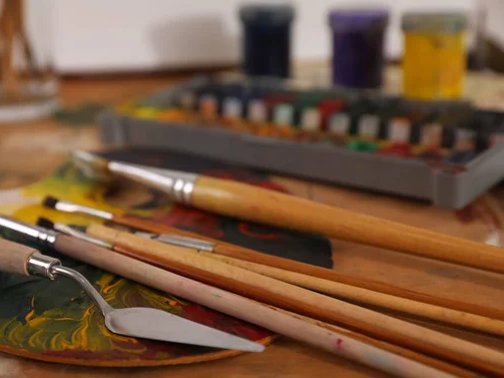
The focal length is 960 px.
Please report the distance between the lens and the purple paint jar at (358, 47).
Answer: I'd estimate 0.548 metres.
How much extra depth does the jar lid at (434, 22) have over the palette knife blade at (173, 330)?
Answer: Around 0.171 metres deeper.
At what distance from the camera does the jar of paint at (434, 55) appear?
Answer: Estimated at 0.518 metres.
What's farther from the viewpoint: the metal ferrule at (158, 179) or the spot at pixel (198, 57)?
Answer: The spot at pixel (198, 57) is farther.
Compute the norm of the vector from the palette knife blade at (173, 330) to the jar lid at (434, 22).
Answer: Best guess: 0.256 metres.
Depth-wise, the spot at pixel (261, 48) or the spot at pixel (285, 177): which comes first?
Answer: Should be the spot at pixel (285, 177).
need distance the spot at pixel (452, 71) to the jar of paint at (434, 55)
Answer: Straight line: 0.015 metres.
